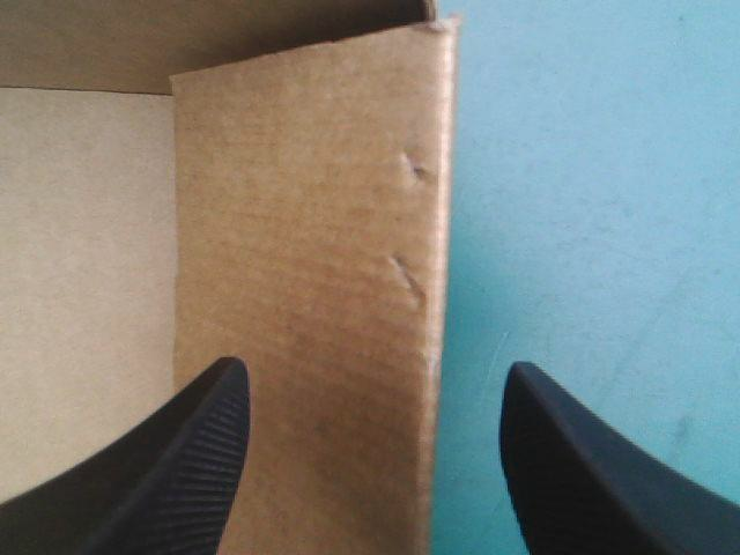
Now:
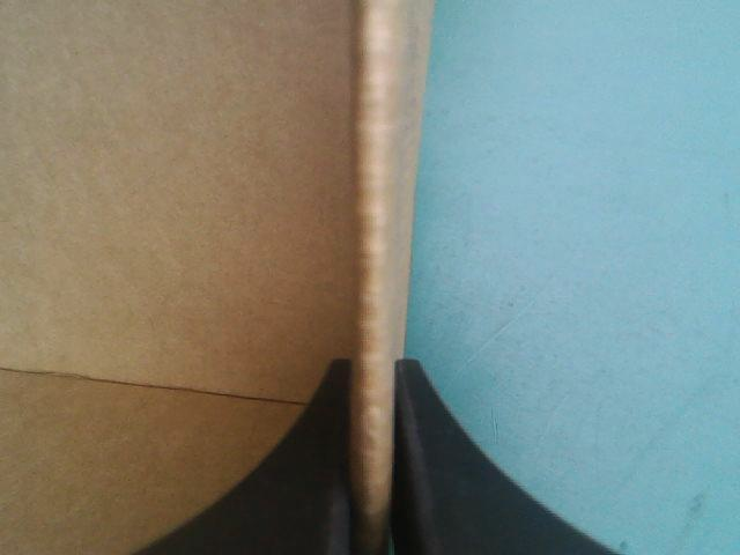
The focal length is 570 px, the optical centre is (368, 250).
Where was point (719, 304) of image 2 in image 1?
[683, 176]
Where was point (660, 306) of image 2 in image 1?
[605, 196]
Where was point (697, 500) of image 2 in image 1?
[681, 425]
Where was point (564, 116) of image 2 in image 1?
out of view
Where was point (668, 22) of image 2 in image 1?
out of view
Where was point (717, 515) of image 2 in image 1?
[708, 438]
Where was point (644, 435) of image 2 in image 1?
[605, 362]
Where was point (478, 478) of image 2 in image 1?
on the gripper
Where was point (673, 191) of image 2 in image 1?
[604, 32]
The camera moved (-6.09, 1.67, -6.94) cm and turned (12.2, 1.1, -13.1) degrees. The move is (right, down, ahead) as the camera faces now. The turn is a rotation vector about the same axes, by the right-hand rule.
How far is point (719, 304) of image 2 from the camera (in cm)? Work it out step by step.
Same point in image 1: (683, 176)
Lens distortion: small
With the camera's turn undone = (683, 176) rotated by (-12.2, -1.1, 13.1) degrees = (666, 369)
Parallax in y = 369 - 304 = 65 px
Pixels from centre = 369 - 250 = 119 px
Depth = (focal length * move down - pixels from centre * move ahead) / parallax = (570 * 1.67 - 119 * (-6.94)) / 65 = (951.9 - (-825.86)) / 65 = 1777.76 / 65 = 27.4 cm
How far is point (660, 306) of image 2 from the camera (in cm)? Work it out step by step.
Same point in image 1: (605, 196)
Lens distortion: small
With the camera's turn undone = (605, 196) rotated by (-12.2, -1.1, 13.1) degrees = (587, 371)
Parallax in x = 587 - 660 = -73 px
Pixels from centre = 587 - 368 = 219 px
Depth = (focal length * move right - pixels from centre * move ahead) / parallax = (570 * (-6.09) - 219 * (-6.94)) / (-73) = (-3471.3 - (-1519.86)) / (-73) = -1951.44 / (-73) = 26.7 cm
